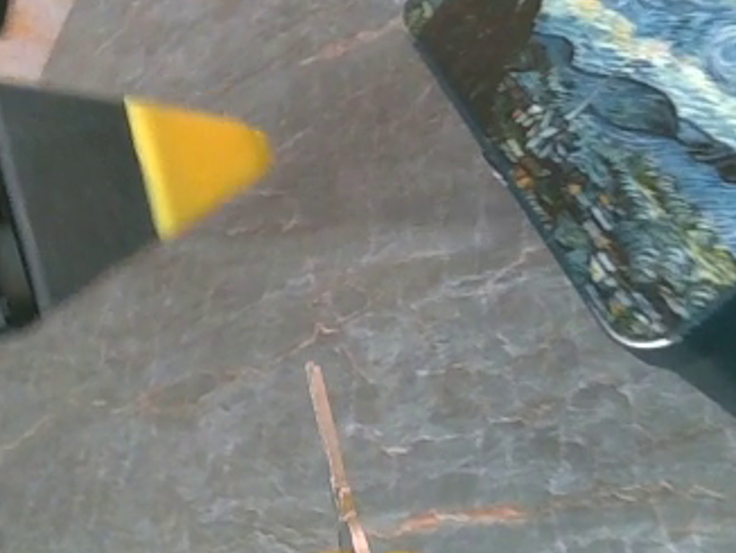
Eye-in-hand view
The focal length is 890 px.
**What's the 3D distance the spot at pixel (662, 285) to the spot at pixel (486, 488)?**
Roughly 13 centimetres.

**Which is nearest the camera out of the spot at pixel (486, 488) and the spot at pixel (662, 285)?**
Looks like the spot at pixel (662, 285).

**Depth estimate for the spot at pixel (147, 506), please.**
It's about 43 centimetres away.

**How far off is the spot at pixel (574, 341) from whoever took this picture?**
30 centimetres or so.

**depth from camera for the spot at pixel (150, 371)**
Roughly 47 centimetres from the viewpoint.

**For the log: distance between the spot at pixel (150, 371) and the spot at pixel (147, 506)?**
They're about 7 centimetres apart.

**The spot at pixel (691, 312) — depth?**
20 centimetres.

